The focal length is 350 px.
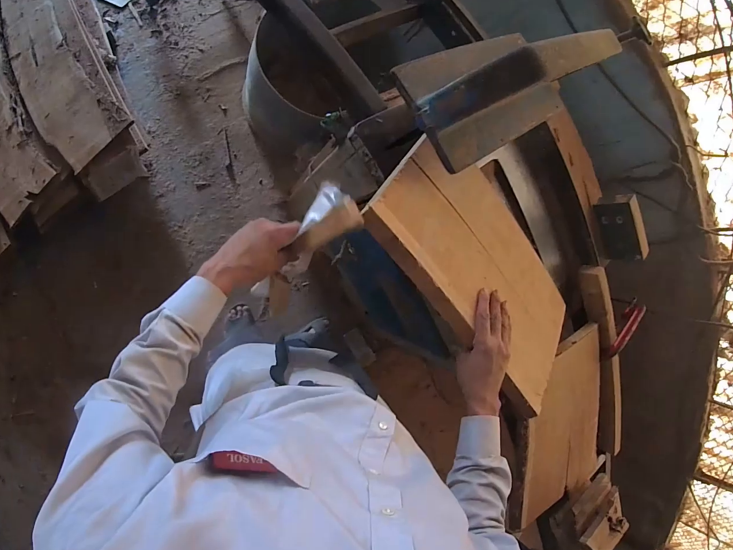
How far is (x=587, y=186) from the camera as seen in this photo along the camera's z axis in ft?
2.906

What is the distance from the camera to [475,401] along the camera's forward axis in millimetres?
501

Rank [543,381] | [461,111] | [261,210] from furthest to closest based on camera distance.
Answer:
[261,210] > [543,381] > [461,111]

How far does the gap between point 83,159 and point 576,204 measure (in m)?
1.489

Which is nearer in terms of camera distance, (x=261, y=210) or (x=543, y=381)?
(x=543, y=381)

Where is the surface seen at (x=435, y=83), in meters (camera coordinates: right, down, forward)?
(0.116, -0.300, 0.491)

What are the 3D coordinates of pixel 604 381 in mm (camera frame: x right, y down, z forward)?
(719, 290, 839)

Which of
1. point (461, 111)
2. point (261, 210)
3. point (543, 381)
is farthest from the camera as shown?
point (261, 210)

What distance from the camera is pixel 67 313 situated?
90.8cm

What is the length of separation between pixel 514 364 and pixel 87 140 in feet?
4.516

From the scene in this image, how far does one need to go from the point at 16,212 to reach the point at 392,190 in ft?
4.308

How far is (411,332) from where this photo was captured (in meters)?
1.030

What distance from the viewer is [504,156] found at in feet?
2.408

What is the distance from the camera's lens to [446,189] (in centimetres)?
57.9

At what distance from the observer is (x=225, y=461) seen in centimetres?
24.0

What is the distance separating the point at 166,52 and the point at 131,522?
5.868 feet

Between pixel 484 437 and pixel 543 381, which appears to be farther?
pixel 543 381

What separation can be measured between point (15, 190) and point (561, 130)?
1.786 metres

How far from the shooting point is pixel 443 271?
0.522m

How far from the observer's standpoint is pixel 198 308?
402 millimetres

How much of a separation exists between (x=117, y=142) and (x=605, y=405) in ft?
5.994

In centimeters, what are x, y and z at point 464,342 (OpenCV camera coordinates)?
(15.6, 10.3, 53.6)
